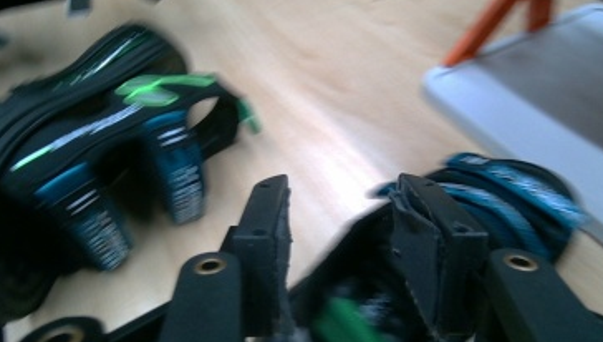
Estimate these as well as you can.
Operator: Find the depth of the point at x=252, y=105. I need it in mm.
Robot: ~290 millimeters
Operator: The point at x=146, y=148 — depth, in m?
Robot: ~0.183 meters
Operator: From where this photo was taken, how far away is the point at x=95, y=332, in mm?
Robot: ~57 millimeters
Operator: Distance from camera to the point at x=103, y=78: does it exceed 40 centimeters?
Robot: no
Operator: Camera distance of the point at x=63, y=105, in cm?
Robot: ~17.7 centimeters
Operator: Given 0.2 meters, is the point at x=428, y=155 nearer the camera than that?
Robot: no
